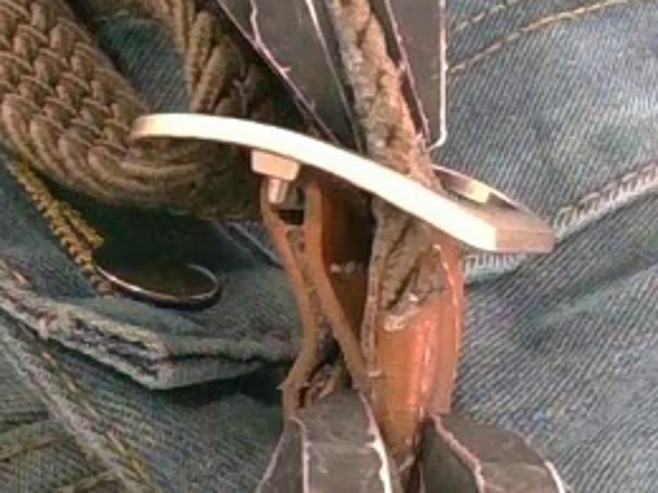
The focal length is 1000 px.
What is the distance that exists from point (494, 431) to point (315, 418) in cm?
1.6

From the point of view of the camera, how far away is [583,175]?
0.172m

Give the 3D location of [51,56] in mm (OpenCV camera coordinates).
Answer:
(-40, -27, 146)

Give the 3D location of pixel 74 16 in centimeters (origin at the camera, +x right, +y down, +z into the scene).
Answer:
(-3.9, -3.5, 15.6)

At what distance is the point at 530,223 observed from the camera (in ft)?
0.330

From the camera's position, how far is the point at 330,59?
10.8 centimetres

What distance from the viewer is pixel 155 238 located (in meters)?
0.148

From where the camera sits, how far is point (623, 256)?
0.167 m

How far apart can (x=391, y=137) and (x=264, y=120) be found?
0.80 inches

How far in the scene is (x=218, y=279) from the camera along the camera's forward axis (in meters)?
0.147

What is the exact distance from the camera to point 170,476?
130mm

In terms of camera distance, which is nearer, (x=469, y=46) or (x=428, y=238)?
(x=428, y=238)

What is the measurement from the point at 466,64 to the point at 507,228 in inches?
3.58

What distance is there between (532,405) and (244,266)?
0.049 metres

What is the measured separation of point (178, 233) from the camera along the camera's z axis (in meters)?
0.150

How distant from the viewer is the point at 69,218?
0.147 metres

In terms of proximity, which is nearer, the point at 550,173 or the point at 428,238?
the point at 428,238

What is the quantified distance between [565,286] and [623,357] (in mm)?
15

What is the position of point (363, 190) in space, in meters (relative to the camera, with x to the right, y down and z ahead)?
(0.004, -0.006, 0.105)

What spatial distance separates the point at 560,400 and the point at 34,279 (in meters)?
0.081
